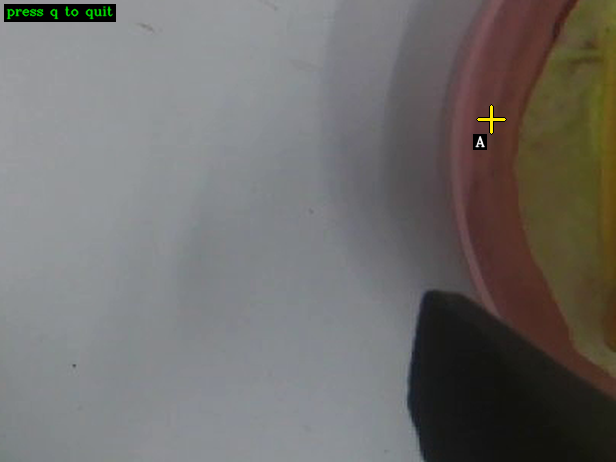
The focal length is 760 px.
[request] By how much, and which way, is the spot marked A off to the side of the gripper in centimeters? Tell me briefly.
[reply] About 10.2 cm right, I think.
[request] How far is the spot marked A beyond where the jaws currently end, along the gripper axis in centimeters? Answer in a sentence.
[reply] I'd say 14.5 cm.
